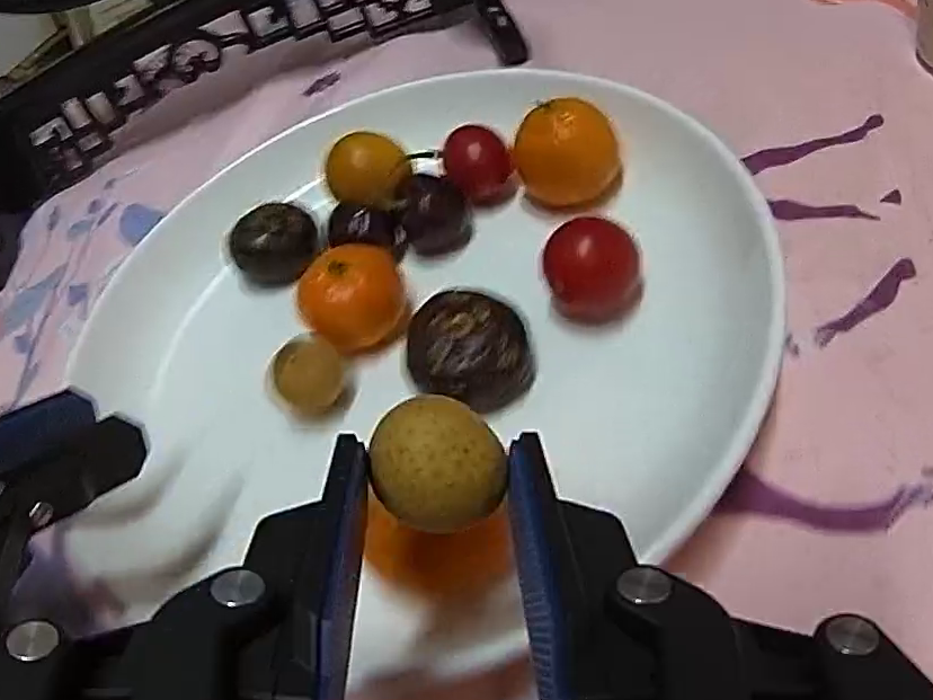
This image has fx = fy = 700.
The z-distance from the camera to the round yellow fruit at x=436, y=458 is one hundred twenty millimetres.
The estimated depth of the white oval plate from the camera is one hundred eighty-nine millimetres.
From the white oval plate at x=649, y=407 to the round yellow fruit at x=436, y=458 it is ninety-two millimetres.
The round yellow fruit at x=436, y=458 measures twenty-six millimetres across.
